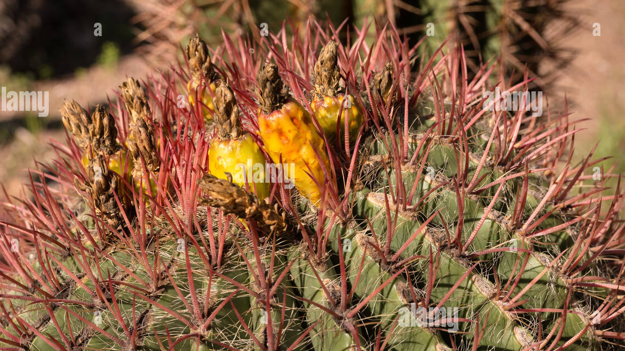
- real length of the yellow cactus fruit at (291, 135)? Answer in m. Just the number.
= 0.062
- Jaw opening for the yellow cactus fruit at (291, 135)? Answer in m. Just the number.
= 0.023
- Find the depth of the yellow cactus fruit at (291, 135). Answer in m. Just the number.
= 0.312
